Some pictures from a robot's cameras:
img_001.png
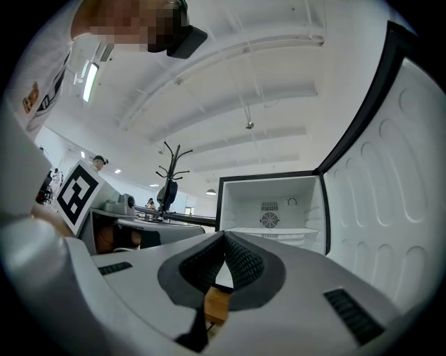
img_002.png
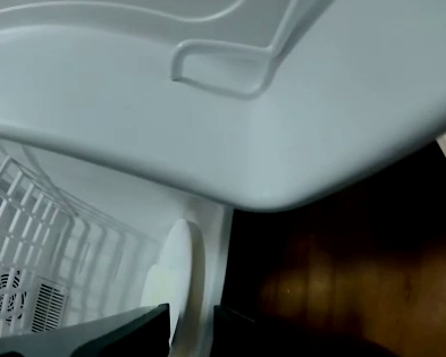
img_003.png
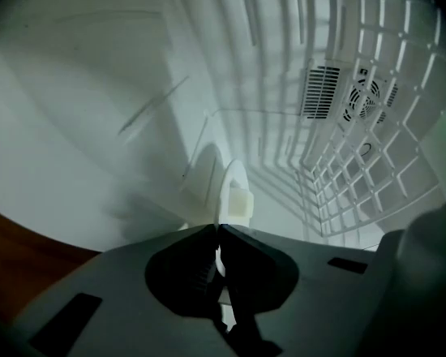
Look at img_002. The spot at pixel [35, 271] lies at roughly 14 cm from the camera.
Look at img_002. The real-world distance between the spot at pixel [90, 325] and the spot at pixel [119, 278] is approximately 9 cm.
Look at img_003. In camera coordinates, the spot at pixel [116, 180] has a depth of 6 cm.
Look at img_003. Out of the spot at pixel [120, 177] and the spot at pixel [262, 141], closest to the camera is the spot at pixel [120, 177].
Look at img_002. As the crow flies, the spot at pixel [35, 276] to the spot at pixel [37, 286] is 2 cm.
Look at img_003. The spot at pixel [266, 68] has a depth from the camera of 13 cm.
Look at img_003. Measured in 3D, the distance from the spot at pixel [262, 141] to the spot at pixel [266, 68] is 13 cm.
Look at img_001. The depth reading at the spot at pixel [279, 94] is 238 cm.
